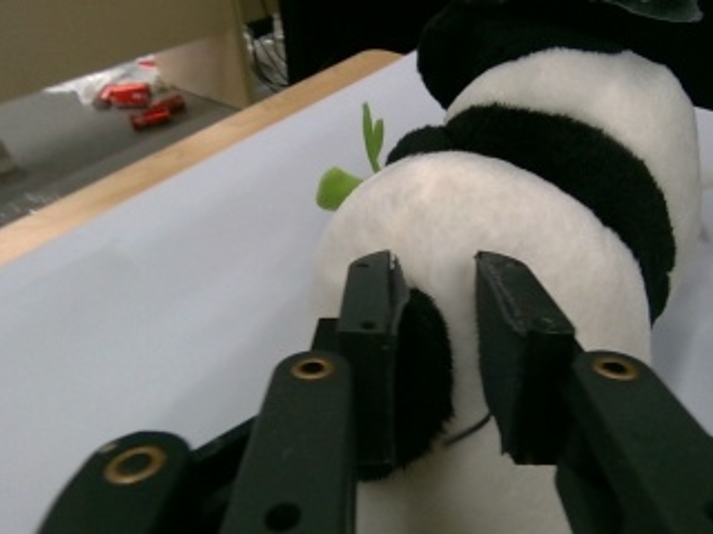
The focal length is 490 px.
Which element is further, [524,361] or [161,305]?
[161,305]

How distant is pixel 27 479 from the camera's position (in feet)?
0.701

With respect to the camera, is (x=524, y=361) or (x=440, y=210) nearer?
(x=524, y=361)

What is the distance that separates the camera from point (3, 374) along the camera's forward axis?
254 millimetres

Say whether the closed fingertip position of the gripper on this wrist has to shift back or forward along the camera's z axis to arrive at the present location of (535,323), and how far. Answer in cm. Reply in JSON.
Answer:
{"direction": "back", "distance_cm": 3.9}

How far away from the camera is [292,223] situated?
0.338m

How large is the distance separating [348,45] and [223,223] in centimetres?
104.7

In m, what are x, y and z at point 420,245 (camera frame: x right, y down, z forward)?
(0.017, -0.006, 0.131)

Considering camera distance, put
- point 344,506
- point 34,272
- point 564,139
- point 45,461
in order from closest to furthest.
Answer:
point 344,506
point 564,139
point 45,461
point 34,272

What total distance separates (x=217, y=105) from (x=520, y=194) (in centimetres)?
207.5

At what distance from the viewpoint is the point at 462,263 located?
12.4cm

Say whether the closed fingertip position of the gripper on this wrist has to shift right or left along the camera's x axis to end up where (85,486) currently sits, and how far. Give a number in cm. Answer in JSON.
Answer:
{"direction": "left", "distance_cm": 4.8}

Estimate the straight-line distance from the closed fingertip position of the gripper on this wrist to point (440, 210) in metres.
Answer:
0.030

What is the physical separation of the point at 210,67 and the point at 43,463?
2.026 meters

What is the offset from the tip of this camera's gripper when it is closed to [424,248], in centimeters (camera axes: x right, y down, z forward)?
(0.0, -1.3, 1.8)

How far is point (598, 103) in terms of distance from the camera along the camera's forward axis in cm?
16.0

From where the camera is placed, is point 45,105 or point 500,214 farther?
point 45,105

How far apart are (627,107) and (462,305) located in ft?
0.347

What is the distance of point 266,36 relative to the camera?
2.134 meters

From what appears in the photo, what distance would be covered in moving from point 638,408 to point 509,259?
4.5cm

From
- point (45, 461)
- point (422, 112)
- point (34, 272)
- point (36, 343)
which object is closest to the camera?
point (45, 461)

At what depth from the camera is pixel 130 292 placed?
29.5 cm

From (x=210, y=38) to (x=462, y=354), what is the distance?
207.5 centimetres

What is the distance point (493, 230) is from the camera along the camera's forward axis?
12.7 cm

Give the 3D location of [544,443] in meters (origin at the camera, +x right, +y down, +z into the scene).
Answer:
(0.031, 0.029, 0.078)

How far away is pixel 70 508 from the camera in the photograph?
5.2 cm

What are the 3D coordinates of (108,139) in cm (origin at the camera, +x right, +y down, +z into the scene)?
(-90.0, -46.6, 182.2)
